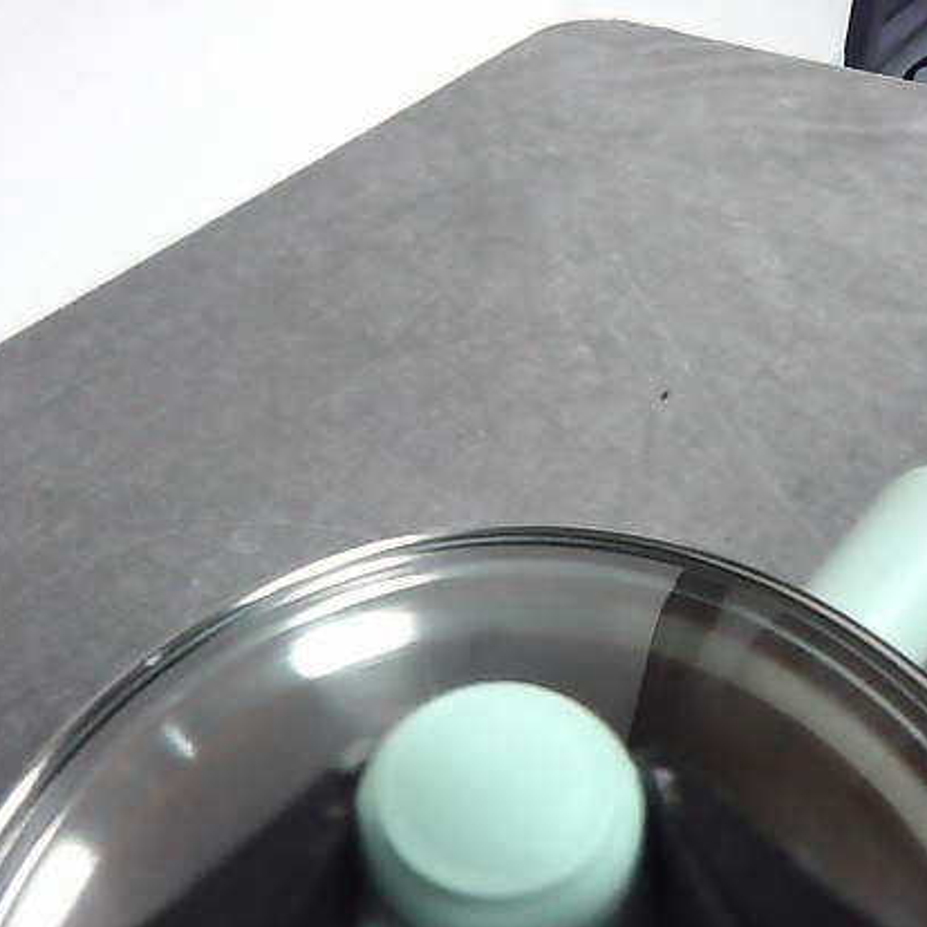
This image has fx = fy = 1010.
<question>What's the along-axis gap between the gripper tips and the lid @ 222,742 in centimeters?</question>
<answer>4.0 centimetres</answer>
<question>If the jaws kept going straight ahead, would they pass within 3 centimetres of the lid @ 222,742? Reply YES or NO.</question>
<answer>NO</answer>
